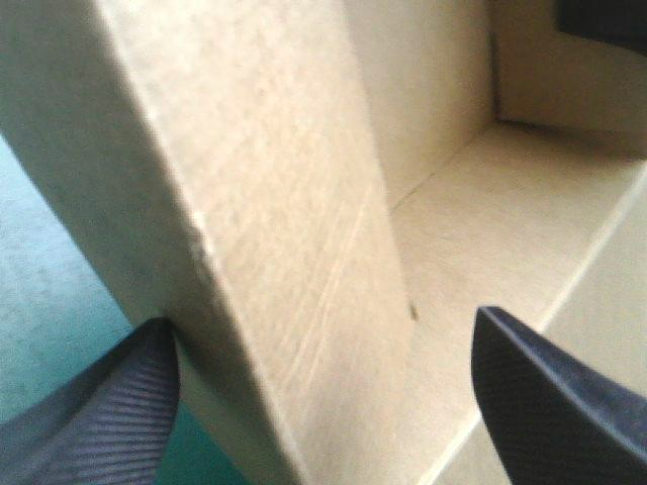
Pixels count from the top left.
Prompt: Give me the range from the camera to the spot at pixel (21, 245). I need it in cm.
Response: 32.7 centimetres

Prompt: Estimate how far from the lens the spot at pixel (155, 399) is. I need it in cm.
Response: 10.4 centimetres

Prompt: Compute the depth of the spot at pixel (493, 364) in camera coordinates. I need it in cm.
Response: 10.6 centimetres

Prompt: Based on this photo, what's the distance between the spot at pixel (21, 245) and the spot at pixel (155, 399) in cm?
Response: 27.4 centimetres

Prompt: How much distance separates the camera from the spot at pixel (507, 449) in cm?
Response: 10.2 centimetres

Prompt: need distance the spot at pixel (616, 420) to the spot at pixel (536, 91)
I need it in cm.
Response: 26.4 centimetres

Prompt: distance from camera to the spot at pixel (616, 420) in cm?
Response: 7.1 centimetres

